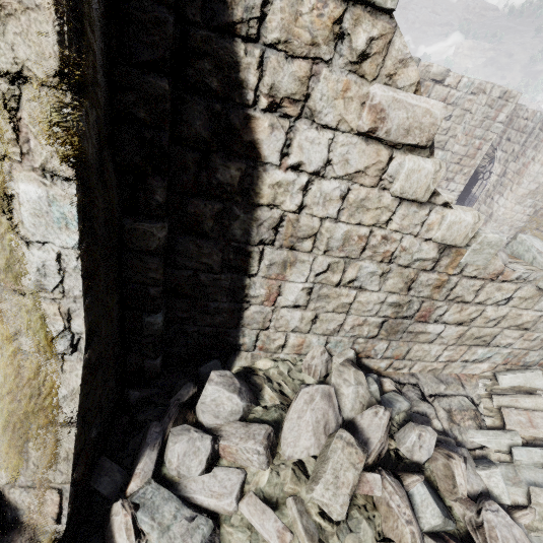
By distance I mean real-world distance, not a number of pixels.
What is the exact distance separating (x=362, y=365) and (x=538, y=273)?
2595 mm

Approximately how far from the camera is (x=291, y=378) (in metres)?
4.21

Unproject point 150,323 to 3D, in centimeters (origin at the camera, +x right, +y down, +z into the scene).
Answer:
(-127, 55, 339)

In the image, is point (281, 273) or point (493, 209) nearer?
point (281, 273)

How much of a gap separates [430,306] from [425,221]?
1.38 meters

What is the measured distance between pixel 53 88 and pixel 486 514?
16.0ft

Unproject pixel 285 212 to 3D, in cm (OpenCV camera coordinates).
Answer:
(14, -58, 325)

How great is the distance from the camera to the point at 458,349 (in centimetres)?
508

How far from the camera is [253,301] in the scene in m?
3.87

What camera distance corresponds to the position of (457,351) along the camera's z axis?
5.11 m

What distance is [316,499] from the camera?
2749 millimetres

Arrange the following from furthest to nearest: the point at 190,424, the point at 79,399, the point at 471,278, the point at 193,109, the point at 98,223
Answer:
the point at 471,278 > the point at 190,424 > the point at 193,109 > the point at 79,399 > the point at 98,223

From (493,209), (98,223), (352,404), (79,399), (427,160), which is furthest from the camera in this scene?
(493,209)

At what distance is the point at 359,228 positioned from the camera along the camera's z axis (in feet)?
11.5

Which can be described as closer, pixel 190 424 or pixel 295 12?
pixel 295 12

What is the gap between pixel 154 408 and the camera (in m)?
3.66

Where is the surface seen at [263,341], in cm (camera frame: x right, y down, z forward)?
(-11, 94, 431)

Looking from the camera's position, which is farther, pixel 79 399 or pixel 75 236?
pixel 79 399

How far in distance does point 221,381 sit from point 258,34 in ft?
10.2

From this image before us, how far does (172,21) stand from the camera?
2099mm

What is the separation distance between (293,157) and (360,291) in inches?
75.3

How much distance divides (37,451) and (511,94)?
1538 centimetres

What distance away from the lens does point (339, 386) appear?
3777mm
